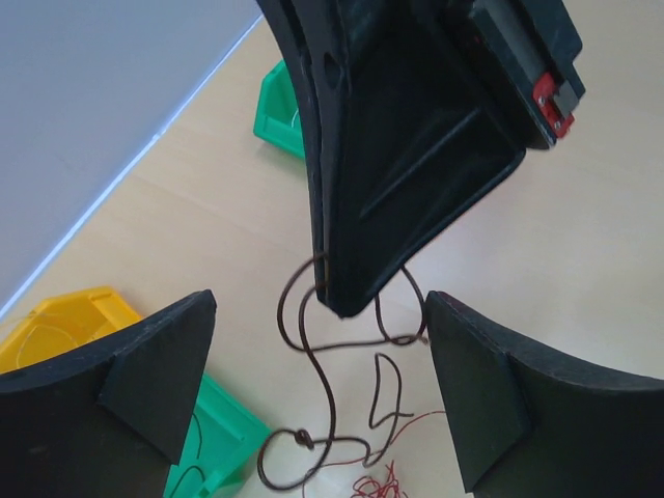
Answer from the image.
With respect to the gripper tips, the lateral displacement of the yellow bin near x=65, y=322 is 25.9cm to the left.
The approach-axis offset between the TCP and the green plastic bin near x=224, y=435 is 2.5cm.
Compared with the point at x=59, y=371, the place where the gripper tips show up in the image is higher.
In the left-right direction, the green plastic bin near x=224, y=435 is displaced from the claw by 9.7cm to the left.
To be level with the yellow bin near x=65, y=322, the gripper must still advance 11.8cm.
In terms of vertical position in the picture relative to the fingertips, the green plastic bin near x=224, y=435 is further down.
